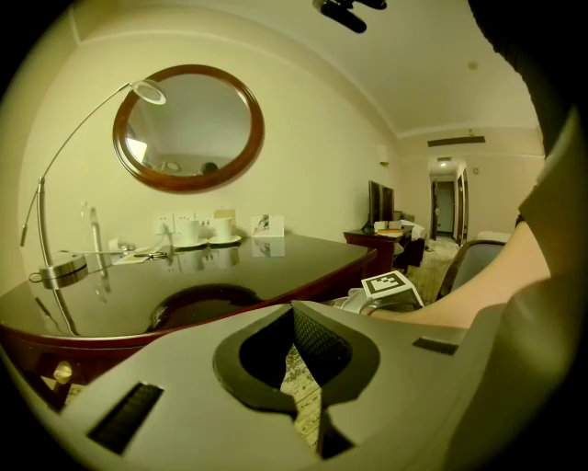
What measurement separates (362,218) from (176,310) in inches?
64.32

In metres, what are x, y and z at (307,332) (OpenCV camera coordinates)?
(0.010, 0.064, 0.079)

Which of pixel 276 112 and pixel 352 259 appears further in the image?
pixel 276 112

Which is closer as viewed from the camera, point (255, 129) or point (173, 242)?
point (173, 242)

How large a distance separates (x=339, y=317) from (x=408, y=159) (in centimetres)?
410.0

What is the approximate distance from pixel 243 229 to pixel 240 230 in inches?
0.81

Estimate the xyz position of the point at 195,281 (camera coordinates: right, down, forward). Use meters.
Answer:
(-0.185, 0.092, 0.227)

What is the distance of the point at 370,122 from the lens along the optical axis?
5.242 feet

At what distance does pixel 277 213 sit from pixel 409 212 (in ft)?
11.249

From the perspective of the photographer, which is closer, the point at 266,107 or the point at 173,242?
the point at 173,242

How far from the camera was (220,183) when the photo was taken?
622 millimetres

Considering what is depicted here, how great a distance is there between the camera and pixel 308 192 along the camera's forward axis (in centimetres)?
95.6

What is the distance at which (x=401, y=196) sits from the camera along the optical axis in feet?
8.262

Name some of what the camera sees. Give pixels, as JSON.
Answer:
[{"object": "round mirror", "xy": [187, 128]}, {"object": "lamp", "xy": [55, 268]}]

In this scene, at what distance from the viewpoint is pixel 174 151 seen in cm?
46.8

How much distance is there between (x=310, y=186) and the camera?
3.171 ft

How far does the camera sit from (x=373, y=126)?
165.6cm

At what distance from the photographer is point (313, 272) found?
0.910 ft
